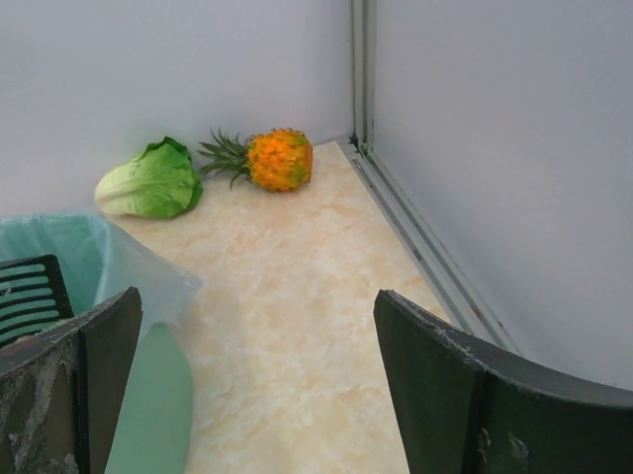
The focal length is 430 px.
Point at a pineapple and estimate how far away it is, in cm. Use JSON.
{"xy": [272, 158], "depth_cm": 66.4}
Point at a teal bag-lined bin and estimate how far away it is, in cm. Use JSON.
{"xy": [106, 262], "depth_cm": 33.2}
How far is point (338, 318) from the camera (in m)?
0.562
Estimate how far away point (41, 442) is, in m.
0.082
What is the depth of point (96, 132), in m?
0.690
